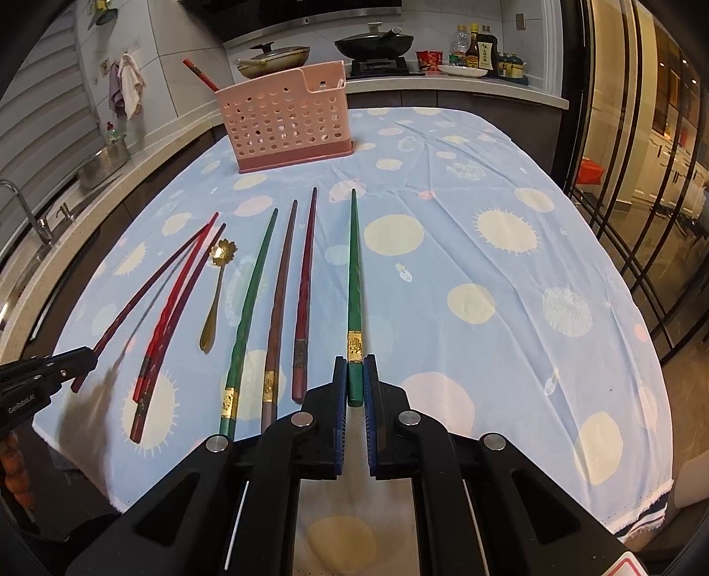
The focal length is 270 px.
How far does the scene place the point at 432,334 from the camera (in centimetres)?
16.6

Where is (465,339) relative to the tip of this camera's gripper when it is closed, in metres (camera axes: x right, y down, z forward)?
(0.066, -0.011, 0.031)

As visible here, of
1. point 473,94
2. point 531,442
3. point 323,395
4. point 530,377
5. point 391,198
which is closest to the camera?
point 323,395

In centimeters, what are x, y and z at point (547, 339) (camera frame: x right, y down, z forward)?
(12.7, 2.8, 15.0)

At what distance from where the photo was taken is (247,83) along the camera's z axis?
10.31 inches

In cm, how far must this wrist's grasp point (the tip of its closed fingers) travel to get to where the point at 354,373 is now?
0.3

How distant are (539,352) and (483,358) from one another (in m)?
0.041

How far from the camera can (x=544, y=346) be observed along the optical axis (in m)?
0.147

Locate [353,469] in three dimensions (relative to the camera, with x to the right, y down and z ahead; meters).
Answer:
(-0.002, 0.087, 0.120)

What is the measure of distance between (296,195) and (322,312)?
0.574 feet

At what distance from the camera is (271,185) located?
325 mm

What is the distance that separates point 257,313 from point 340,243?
9.1 centimetres

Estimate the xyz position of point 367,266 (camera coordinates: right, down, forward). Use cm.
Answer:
(0.8, -2.4, 21.0)

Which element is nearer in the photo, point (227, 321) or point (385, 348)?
point (385, 348)

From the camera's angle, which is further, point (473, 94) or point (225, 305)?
point (473, 94)

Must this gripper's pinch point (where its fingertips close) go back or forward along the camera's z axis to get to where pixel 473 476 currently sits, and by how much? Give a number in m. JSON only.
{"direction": "back", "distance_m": 0.073}

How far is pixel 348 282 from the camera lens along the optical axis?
0.656 feet

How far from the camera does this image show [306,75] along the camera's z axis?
1.004 ft

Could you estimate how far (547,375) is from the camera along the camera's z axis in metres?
0.135

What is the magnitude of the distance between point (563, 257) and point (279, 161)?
38.6cm

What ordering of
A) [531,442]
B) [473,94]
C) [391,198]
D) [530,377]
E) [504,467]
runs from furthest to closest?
[473,94]
[391,198]
[530,377]
[531,442]
[504,467]

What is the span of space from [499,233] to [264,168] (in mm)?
339

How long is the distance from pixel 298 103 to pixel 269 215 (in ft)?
0.575

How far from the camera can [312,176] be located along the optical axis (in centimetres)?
32.6

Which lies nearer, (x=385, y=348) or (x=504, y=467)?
(x=504, y=467)

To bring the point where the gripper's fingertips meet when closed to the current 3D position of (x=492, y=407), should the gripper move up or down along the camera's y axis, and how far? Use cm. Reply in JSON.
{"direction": "down", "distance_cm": 2.4}

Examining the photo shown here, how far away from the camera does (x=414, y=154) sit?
0.342 m
